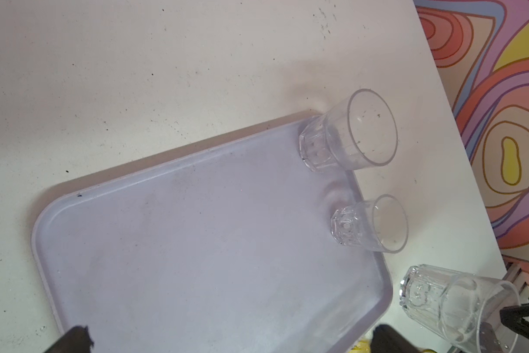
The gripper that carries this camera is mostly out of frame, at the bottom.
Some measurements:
**Question:** How far from the tips of my gripper is the lilac tray at (191, 256)? Reply in plain English.
**Answer:** Around 20.4 centimeters, I'd say.

